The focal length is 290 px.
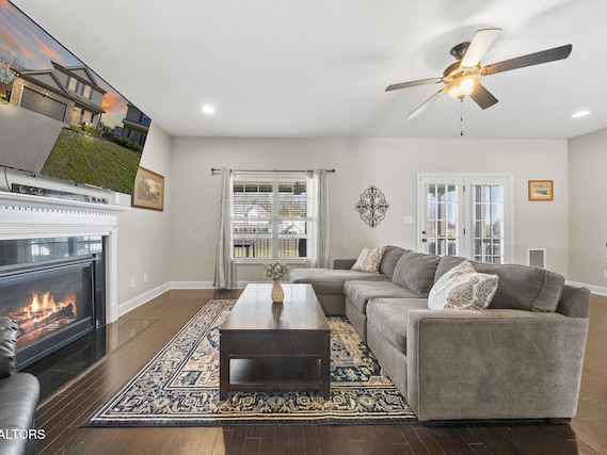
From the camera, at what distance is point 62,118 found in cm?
222

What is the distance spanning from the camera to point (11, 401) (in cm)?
96

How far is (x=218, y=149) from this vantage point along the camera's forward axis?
5.09 meters

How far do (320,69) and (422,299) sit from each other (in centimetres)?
242

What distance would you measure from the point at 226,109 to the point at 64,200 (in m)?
2.22

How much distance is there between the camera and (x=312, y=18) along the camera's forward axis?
2.17 meters

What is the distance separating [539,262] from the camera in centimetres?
547

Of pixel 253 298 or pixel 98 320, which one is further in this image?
pixel 98 320

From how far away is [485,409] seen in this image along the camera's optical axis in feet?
5.49

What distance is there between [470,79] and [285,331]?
2474mm

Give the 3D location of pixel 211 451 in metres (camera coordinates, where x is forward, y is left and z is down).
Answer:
(1.43, 0.47, 1.13)

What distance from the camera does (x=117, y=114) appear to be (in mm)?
2873

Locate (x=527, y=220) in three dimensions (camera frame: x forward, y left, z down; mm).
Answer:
(5477, -4071, -139)

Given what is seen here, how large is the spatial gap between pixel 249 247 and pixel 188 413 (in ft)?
11.8

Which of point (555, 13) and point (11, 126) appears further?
point (555, 13)

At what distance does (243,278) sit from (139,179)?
2.35m

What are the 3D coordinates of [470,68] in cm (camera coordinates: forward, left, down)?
(237, -133, -127)

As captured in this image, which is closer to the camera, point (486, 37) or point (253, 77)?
point (486, 37)

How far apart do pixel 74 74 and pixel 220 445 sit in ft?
9.54

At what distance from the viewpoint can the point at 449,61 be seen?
280 centimetres

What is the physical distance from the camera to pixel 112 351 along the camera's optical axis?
2.52 metres

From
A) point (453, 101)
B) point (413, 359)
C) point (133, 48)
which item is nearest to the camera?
point (413, 359)

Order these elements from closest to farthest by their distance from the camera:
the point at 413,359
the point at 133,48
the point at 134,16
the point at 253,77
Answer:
1. the point at 413,359
2. the point at 134,16
3. the point at 133,48
4. the point at 253,77
